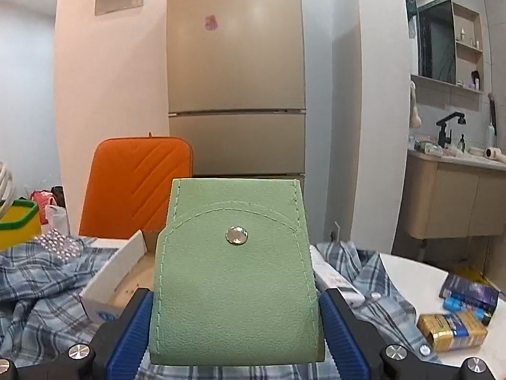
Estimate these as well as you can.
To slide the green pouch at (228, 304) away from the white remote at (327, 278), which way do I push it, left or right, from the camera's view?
Left.
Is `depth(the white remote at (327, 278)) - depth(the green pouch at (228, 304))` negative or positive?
Positive.
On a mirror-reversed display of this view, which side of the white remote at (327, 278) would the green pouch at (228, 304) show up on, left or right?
Right.
